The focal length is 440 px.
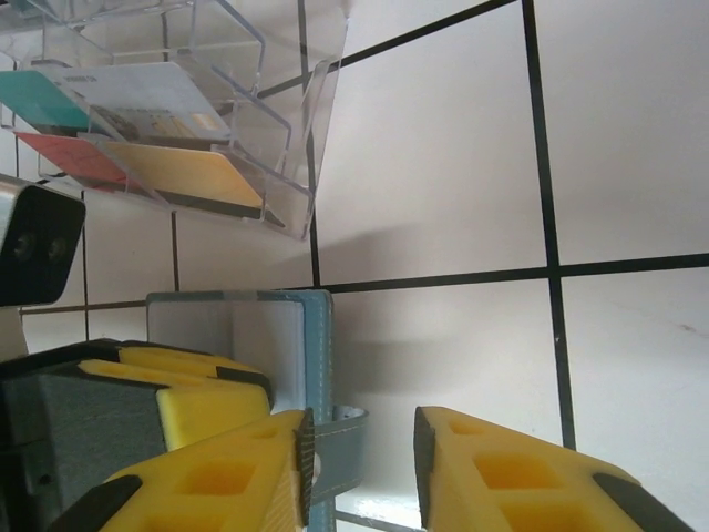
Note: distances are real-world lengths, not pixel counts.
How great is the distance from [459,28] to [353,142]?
0.196 ft

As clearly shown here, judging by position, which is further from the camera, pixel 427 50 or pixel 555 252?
pixel 427 50

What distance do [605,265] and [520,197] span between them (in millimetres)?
36

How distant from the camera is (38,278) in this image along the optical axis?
0.511ft

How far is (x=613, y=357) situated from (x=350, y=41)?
0.533 feet

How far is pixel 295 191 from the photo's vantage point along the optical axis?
0.191m

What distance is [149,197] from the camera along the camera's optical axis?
0.800 ft

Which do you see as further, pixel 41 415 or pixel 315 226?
pixel 315 226

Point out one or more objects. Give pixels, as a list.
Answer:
- strap (341, 444)
- clear plastic tray (305, 166)

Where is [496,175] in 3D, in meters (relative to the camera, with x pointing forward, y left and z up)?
(0.159, -0.052, 0.034)

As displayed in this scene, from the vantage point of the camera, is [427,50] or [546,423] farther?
[427,50]

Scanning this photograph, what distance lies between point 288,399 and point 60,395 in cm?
8.1

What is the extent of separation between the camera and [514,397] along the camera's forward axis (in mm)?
154

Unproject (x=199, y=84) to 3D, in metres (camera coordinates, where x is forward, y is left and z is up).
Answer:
(0.150, 0.053, 0.064)

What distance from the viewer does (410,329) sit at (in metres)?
0.176

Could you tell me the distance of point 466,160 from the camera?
0.539 feet

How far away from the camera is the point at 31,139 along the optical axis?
0.248 meters

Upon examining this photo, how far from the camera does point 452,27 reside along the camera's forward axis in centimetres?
16.8
